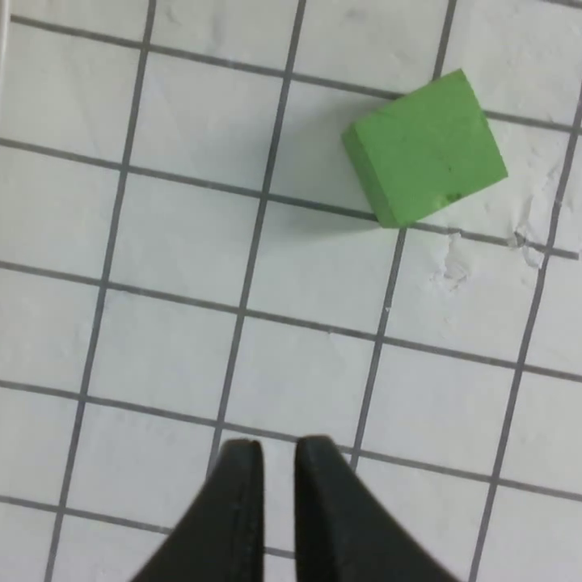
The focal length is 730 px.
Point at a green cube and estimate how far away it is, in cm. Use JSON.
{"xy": [420, 146], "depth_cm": 21.1}
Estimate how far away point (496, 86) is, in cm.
24.4
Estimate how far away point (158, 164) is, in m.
0.249
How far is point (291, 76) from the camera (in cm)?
24.6
